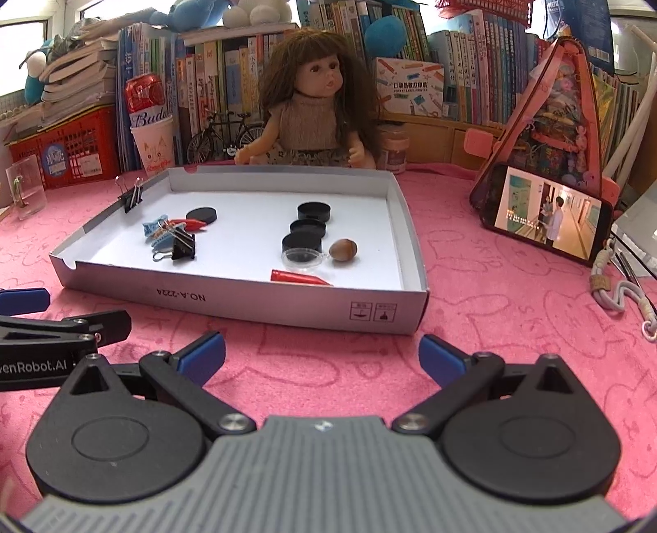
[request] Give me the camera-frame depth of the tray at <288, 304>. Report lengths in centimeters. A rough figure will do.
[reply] The tray at <288, 304> sits about 18cm away.
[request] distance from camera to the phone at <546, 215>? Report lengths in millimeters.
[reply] I'd estimate 277mm.
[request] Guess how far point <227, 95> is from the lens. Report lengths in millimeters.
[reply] Its depth is about 482mm.
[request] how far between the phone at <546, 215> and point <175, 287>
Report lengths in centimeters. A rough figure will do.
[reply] It's about 37cm.
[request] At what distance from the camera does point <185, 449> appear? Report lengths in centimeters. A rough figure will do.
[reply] That's 4cm.
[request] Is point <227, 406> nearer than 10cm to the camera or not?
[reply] Yes
